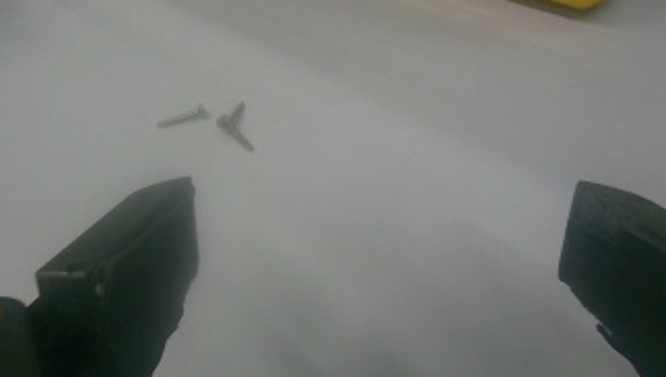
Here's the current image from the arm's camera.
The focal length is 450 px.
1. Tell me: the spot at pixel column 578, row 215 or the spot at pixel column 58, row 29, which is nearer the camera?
spot at pixel column 578, row 215
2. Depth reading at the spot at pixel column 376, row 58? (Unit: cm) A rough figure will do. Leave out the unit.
24
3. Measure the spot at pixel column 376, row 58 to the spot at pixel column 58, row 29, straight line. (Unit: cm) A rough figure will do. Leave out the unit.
22
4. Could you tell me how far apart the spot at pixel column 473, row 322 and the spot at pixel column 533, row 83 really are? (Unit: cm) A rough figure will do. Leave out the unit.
13
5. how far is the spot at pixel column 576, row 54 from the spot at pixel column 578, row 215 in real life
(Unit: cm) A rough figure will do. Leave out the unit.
19
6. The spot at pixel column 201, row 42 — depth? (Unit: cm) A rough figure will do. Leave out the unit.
27
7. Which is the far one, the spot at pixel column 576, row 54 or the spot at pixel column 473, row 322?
spot at pixel column 576, row 54
